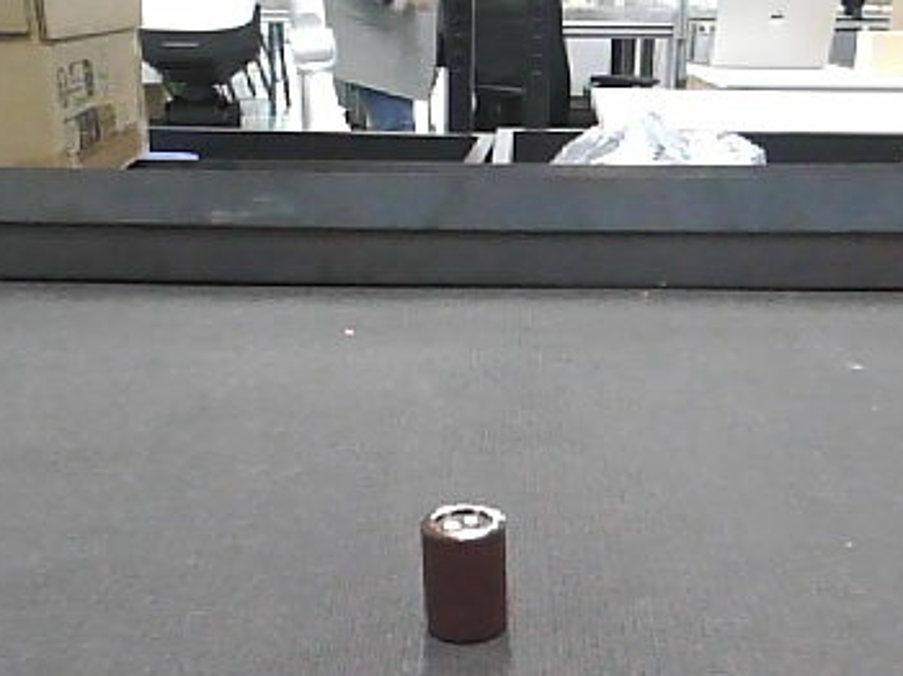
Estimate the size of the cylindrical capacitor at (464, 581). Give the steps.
Physical span: about 4.8 cm
Opposite edges: (464, 504), (464, 643)
Span in pixels = 643 - 504 = 139 px
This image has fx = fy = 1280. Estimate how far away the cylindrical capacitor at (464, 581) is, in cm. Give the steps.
Depth = focal length * physical span / span in pixels = 1280 * 4.8 / 139 = 44.2 cm
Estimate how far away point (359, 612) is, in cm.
46.5
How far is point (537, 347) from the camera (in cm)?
76.2
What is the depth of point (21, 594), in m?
0.476
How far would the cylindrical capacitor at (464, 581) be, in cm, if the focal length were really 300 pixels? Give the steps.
Depth = focal length * physical span / span in pixels = 300 * 4.8 / 139 = 10.4 cm
